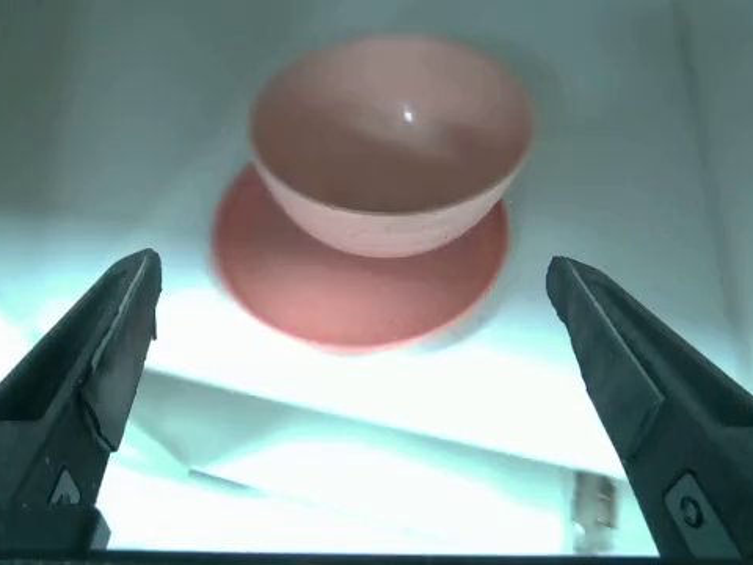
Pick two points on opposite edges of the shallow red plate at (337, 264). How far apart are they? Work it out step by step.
Physical size ≈ 17.6 cm
Edge pixels: (213, 247), (491, 287)
Size in pixels = √((491 - 213)² + (287 - 247)²) = 281 px
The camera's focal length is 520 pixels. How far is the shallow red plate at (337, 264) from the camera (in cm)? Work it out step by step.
Distance = focal length · physical size / size in pixels = 520 · 17.6 / 281 = 32.6 cm
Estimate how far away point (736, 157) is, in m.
0.31
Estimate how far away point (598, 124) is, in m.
0.42
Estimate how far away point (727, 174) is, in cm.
31.6
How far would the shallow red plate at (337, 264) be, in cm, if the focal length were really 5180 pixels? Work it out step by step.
Distance = focal length · physical size / size in pixels = 5180 · 17.6 / 281 = 324.4 cm
